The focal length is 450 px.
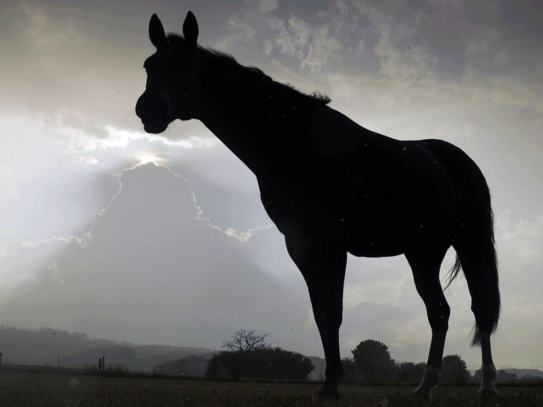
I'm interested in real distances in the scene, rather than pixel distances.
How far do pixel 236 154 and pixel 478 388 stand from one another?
6.42 meters

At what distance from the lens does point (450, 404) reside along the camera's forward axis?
420 centimetres

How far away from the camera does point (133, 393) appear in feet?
15.6

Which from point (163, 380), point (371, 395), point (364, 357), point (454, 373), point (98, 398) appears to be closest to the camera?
point (98, 398)

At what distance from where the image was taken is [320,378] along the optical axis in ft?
27.9

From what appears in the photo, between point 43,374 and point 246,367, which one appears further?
point 246,367

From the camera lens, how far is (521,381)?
9.29 m

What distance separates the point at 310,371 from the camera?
807 inches

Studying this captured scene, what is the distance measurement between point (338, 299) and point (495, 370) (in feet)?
9.08

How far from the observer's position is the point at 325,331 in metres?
4.36

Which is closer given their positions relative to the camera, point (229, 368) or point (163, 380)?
point (163, 380)

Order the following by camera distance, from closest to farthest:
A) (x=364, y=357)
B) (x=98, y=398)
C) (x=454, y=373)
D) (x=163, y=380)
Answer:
(x=98, y=398)
(x=163, y=380)
(x=454, y=373)
(x=364, y=357)

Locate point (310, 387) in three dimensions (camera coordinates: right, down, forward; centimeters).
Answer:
(64, 301, 736)

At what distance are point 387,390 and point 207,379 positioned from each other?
4.61m

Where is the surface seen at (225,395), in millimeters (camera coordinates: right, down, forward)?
(-477, 2009, 4767)

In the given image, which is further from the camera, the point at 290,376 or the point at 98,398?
the point at 290,376

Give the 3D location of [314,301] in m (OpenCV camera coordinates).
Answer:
(0.43, 0.98, 4.50)

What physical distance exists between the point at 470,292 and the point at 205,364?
15.0 meters

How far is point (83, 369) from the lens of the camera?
1241cm

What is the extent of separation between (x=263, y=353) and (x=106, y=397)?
57.5ft

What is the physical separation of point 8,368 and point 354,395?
1295 centimetres

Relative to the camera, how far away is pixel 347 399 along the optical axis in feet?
14.0

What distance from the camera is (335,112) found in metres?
5.23
